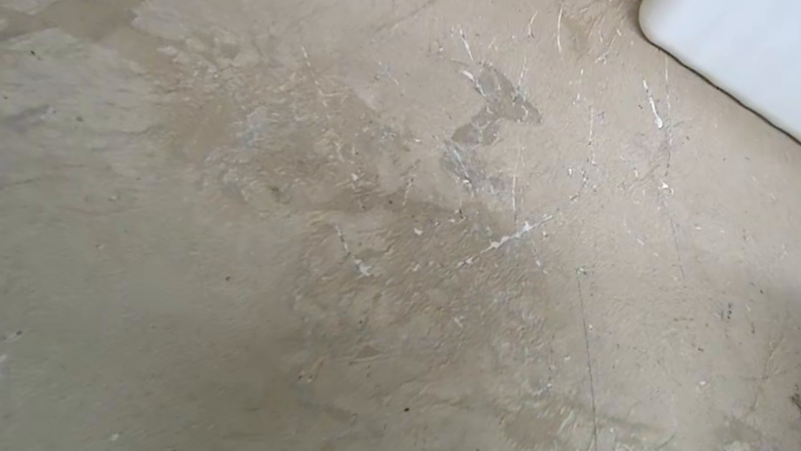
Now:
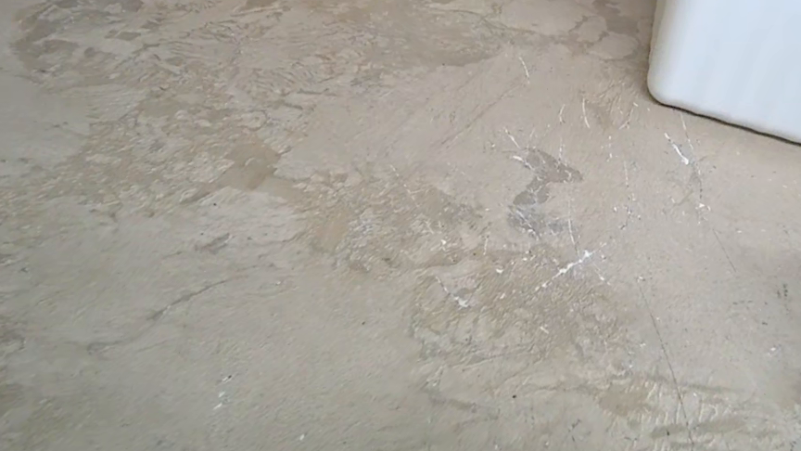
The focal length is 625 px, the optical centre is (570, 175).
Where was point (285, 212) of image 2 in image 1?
[139, 87]
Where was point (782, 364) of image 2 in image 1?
[709, 403]
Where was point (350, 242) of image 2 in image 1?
[228, 153]
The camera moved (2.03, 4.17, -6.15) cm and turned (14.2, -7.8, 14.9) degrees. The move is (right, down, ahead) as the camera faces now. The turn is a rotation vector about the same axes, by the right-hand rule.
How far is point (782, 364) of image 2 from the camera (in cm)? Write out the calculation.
Same point in image 1: (709, 403)
Lens distortion: small, but non-square pixels can throw off triangulation
Depth by eye ≈ 26.8 cm
